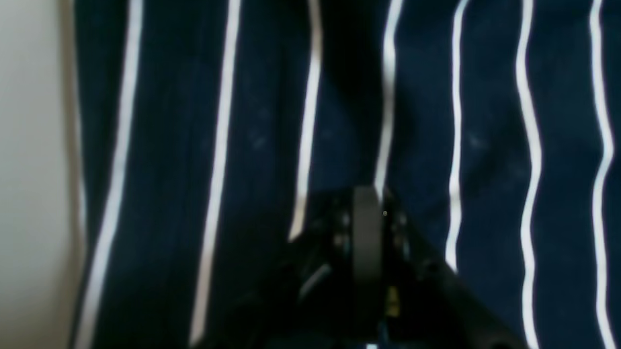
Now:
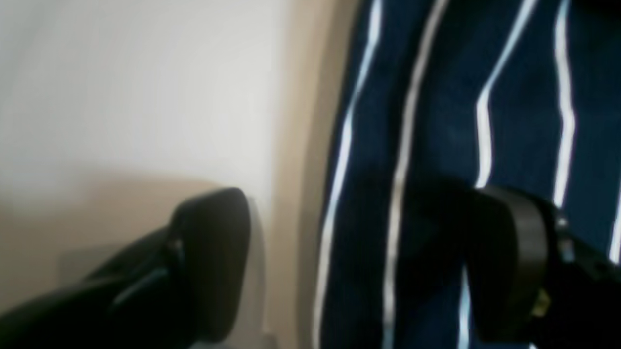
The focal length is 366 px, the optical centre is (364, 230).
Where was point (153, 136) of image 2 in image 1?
out of view
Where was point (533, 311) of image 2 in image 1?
on the gripper
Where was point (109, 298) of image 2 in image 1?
on the gripper
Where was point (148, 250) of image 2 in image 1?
on the gripper
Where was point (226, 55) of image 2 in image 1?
out of view
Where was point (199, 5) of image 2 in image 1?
out of view
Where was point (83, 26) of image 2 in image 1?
out of view
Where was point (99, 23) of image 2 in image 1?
out of view
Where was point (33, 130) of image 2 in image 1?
out of view
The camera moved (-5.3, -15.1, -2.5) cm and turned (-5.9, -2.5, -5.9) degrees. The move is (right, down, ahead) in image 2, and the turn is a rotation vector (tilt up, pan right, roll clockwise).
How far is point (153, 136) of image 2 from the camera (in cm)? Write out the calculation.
Match in image 1: out of view, so can't triangulate
Depth ~ 10.6 cm
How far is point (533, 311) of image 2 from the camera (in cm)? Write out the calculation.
Match in image 1: it moves with the camera, so can't triangulate
Depth ~ 8.0 cm
